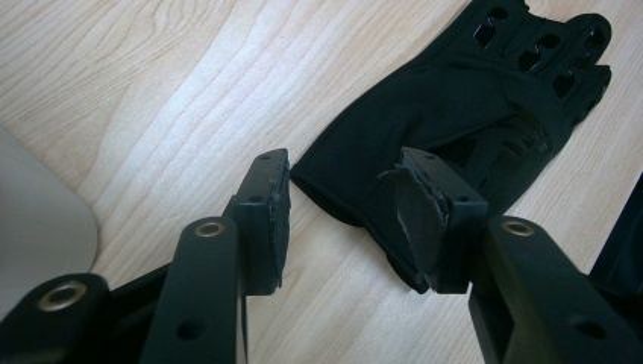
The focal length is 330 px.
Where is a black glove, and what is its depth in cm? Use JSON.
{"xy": [483, 103], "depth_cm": 18.3}
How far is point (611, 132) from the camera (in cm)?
20.7
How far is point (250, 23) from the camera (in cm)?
19.7
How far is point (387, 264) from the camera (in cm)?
16.9
